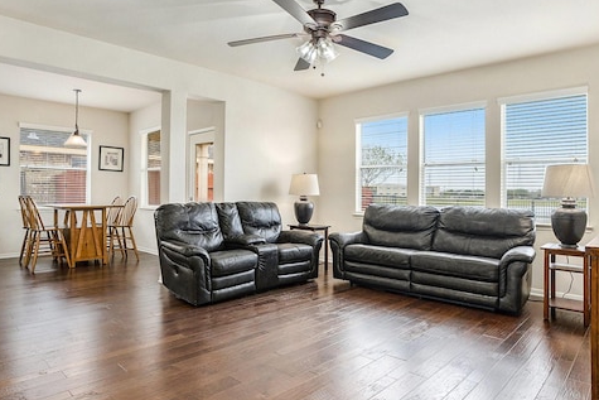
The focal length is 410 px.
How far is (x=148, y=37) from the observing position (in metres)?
4.09

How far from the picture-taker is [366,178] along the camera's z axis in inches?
244

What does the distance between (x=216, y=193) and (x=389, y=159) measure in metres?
2.47

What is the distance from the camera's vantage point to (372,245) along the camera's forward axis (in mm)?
5139

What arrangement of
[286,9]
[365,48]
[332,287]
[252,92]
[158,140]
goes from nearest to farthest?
[286,9], [365,48], [332,287], [252,92], [158,140]

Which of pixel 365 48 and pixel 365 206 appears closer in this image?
pixel 365 48

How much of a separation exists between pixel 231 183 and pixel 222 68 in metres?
1.47

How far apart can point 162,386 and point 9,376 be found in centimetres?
93

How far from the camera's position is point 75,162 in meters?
7.44

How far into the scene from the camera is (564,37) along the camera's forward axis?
4.05m

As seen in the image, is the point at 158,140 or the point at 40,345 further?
the point at 158,140

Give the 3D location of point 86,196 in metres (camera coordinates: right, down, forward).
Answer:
(-3.97, -0.07, 7.60)

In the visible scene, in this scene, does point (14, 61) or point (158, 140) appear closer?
point (14, 61)

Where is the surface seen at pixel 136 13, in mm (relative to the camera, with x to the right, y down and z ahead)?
(-1406, -1613, 3522)

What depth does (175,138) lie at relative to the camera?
488 cm

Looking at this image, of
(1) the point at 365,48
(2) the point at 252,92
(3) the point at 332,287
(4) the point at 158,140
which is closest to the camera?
(1) the point at 365,48

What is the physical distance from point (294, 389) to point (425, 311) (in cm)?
196

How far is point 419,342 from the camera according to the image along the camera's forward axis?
10.0 feet

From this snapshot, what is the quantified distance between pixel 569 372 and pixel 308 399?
165 cm

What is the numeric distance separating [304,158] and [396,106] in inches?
63.8

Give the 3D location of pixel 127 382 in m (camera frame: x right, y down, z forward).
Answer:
(-0.98, 1.04, 2.34)

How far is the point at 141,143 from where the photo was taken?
768 cm

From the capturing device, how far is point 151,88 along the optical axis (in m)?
4.78
